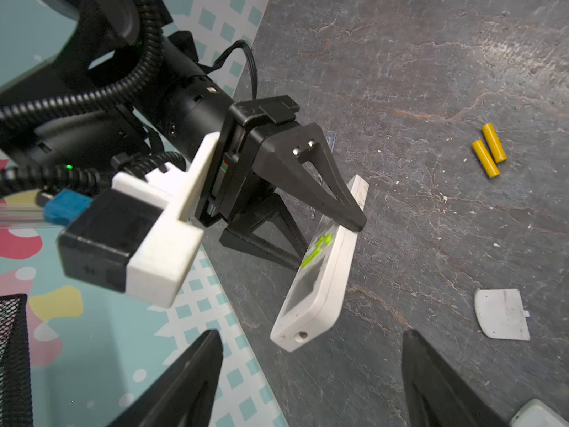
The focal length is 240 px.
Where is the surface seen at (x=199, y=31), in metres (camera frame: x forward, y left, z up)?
(0.534, 0.182, 0.371)

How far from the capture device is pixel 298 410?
46.2 centimetres

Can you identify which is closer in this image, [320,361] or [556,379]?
[556,379]

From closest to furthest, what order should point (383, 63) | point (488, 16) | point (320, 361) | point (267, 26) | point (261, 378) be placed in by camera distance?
point (488, 16)
point (383, 63)
point (320, 361)
point (267, 26)
point (261, 378)

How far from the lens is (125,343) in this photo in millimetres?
513

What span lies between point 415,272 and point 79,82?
1.205ft

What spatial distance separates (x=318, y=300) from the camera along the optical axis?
11.5 centimetres

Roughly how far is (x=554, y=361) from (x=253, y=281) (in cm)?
48.0

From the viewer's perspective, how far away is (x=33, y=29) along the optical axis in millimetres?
426

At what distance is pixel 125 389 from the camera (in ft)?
1.520

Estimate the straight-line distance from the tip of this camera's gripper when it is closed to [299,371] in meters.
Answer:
0.432

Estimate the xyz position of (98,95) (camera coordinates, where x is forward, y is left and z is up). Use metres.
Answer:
(0.148, 0.105, 0.064)

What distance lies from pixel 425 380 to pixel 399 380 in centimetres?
32.5

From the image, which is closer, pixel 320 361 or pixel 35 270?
pixel 320 361

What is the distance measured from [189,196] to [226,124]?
4.5 centimetres

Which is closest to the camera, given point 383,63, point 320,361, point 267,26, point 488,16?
point 488,16

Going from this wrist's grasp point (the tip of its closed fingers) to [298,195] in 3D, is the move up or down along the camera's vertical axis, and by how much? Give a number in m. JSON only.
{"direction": "up", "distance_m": 0.059}

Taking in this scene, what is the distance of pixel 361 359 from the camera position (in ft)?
1.203

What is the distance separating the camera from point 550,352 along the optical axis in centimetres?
21.7

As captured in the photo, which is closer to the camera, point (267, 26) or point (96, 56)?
point (96, 56)

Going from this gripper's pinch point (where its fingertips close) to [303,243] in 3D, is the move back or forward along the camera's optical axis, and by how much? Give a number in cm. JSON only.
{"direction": "forward", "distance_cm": 10.7}

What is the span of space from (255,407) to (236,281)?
246 millimetres

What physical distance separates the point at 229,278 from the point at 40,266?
14.61 inches

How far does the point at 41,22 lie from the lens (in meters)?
0.425

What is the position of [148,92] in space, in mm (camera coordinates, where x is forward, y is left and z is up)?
(176, 93, 79)

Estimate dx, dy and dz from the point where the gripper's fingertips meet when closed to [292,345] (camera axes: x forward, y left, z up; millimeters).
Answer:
(39, 4, -20)

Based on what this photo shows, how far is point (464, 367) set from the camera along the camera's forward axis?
0.270 m
